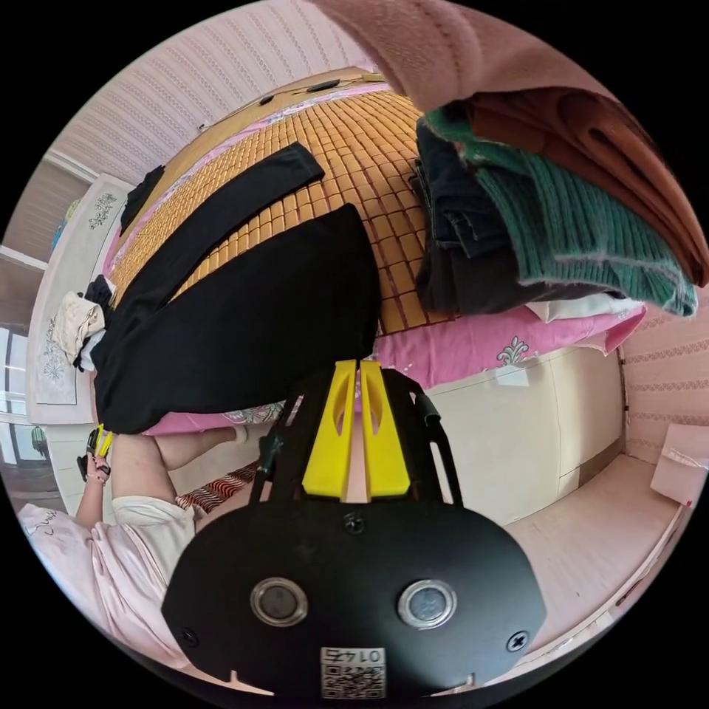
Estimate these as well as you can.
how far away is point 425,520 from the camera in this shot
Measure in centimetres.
4.4 cm
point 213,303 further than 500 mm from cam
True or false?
false
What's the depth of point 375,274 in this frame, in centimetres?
21.2 cm
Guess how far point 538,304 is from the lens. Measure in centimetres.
15.8 cm
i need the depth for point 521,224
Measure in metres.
0.087 m
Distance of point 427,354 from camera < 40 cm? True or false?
true
